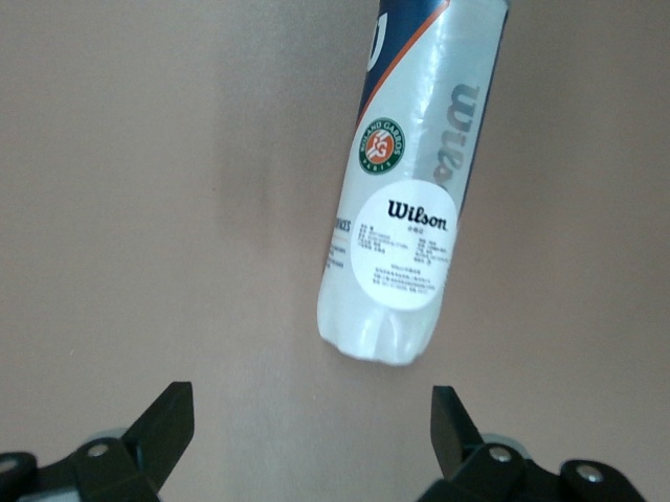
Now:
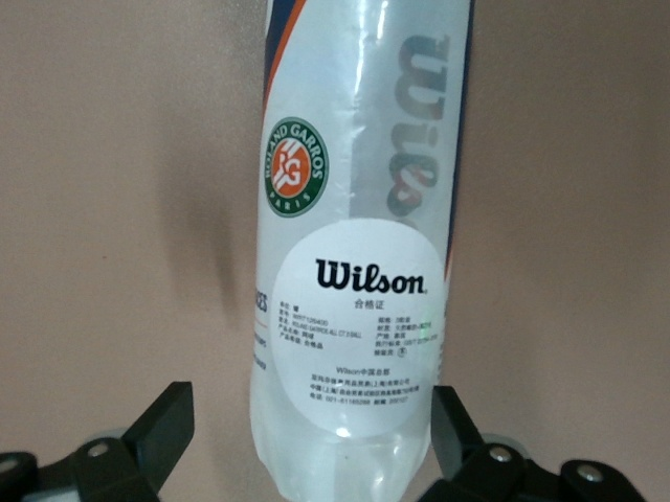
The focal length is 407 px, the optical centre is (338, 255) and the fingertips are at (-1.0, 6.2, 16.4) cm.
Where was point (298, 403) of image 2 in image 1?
[364, 285]
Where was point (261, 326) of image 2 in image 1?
[341, 241]
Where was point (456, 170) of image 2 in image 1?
[472, 162]
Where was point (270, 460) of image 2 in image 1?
[336, 325]
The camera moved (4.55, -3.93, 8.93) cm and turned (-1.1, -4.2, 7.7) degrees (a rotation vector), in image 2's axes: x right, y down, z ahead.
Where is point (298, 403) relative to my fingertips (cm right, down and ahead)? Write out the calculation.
In image 1: (364, 285)
Lens distortion: small
With the camera's turn undone = (364, 285) rotated by (1.1, 4.2, -7.7) degrees = (397, 272)
Disparity in y = 272 - 403 = -131 px
Pixels from centre = 272 - 255 = 17 px
Depth = (focal length × move down - pixels from centre × move ahead) / disparity = (407 × (-3.93) - 17 × 8.93) / (-131) = (-1599.51 - 151.81) / (-131) = -1751.32 / (-131) = 13.4 cm
Right of the camera = (x - centre x) × depth / focal length = (298 - 338) × 13.4 / 407 = -1.3 cm
Down from the camera = (y - centre y) × depth / focal length = (403 - 255) × 13.4 / 407 = 4.9 cm
From the fingertips = (right, down, depth) - fingertips = (-1.3, 4.9, 13.4) - (-1.0, 6.2, 16.4) = (-0.3, -1.3, -3.0) cm
Between the fingers? maybe
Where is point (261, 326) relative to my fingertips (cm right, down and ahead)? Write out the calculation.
In image 1: (341, 241)
Lens distortion: small
With the camera's turn undone = (341, 241) rotated by (1.1, 4.2, -7.7) degrees = (368, 231)
Disparity in x = 368 - 261 = 107 px
Pixels from centre = 368 - 338 = 30 px
Depth = (focal length × move right - pixels from centre × move ahead) / disparity = (407 × 4.55 - 30 × 8.93) / 107 = (1851.85 - 267.9) / 107 = 1583.95 / 107 = 14.8 cm
Right of the camera = (x - centre x) × depth / focal length = (261 - 338) × 14.8 / 407 = -2.8 cm
Down from the camera = (y - centre y) × depth / focal length = (326 - 255) × 14.8 / 407 = 2.6 cm
From the fingertips = (right, down, depth) - fingertips = (-2.8, 2.6, 14.8) - (-1.0, 6.2, 16.4) = (-1.8, -3.6, -1.6) cm
Between the fingers? no
